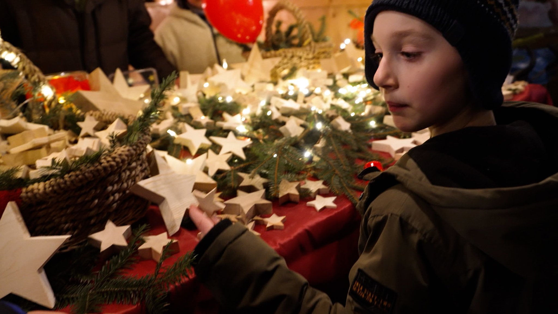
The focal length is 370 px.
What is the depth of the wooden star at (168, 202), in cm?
89.6
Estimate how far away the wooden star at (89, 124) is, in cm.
111.2
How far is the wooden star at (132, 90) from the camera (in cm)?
154.4
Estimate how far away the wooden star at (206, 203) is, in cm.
93.3
